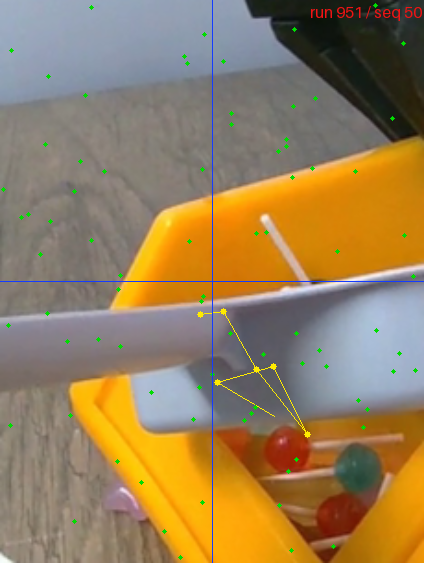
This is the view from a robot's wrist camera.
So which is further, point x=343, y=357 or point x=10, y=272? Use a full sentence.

Between point x=343, y=357 and point x=10, y=272, the greater distance from the camera belongs to point x=10, y=272.

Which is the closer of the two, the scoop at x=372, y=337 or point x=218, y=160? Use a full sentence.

In this photo, of the scoop at x=372, y=337 and point x=218, y=160, the one closer to the camera is the scoop at x=372, y=337.

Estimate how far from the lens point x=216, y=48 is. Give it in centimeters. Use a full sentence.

The range from the camera to point x=216, y=48 is 69.5 cm.

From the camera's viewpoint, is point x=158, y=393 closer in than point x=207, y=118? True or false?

true

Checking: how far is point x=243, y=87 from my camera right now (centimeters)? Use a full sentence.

The range from the camera to point x=243, y=87 is 59.7 cm.

